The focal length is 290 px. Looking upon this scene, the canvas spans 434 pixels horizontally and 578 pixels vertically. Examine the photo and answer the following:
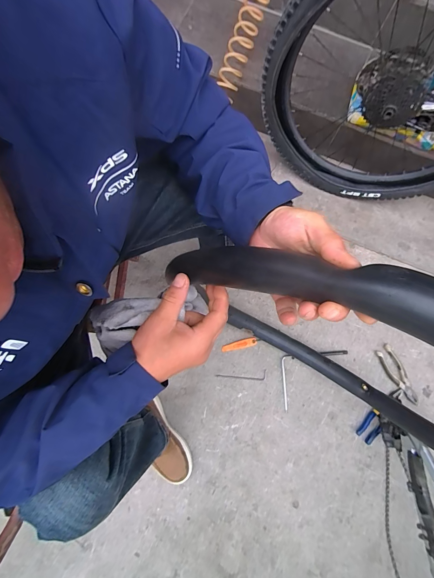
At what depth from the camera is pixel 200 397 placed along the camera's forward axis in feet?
2.871

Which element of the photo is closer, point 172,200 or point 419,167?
point 172,200

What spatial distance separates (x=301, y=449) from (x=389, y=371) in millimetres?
358

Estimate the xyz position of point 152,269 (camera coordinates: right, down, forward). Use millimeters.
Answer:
(-208, -64, 932)

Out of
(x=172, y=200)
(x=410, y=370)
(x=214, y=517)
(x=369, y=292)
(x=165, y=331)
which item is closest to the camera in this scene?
(x=369, y=292)

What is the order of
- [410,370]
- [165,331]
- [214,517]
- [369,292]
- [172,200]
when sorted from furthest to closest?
[410,370] > [214,517] > [172,200] > [165,331] > [369,292]

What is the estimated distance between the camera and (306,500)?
84.1cm

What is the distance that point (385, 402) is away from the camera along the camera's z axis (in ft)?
2.351

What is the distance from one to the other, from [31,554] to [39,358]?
875 mm

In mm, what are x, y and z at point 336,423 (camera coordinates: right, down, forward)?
(363, 408, 876)

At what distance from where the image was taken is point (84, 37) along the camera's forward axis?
0.203 meters

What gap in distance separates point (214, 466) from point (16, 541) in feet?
1.883

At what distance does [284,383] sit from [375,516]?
45.7 cm

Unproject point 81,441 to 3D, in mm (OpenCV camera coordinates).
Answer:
(-147, 166, 313)

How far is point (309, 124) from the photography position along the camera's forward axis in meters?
0.915

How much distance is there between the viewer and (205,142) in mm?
355

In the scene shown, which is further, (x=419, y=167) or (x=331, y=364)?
(x=419, y=167)

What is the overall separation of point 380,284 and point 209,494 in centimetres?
86.5

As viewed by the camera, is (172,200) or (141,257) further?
(141,257)

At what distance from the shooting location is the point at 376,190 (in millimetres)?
932

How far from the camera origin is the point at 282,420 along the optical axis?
0.868 meters

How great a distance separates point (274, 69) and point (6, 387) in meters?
0.846

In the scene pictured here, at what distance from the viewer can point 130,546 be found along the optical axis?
0.801m
